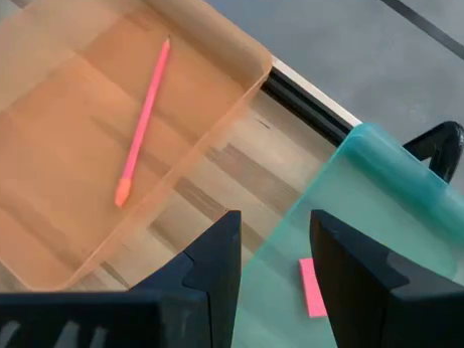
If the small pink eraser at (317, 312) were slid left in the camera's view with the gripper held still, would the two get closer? yes
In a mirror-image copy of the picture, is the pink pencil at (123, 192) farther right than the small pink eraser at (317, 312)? yes
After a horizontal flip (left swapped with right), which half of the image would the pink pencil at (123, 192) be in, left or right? right
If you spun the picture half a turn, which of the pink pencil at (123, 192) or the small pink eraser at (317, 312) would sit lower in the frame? the pink pencil
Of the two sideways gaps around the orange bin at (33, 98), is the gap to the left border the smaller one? yes
